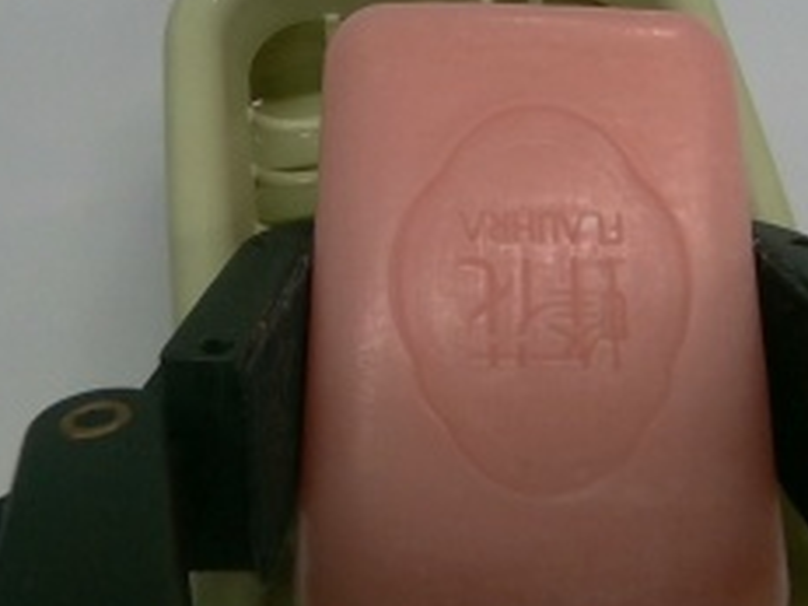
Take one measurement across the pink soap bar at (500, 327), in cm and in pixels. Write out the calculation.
Actual size ≈ 4.4 cm
Endpoints: (313, 327), (757, 327)
Apparent size = 757 - 313 = 444 px
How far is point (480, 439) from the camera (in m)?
0.07
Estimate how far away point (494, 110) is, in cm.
7.8
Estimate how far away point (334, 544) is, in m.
0.07
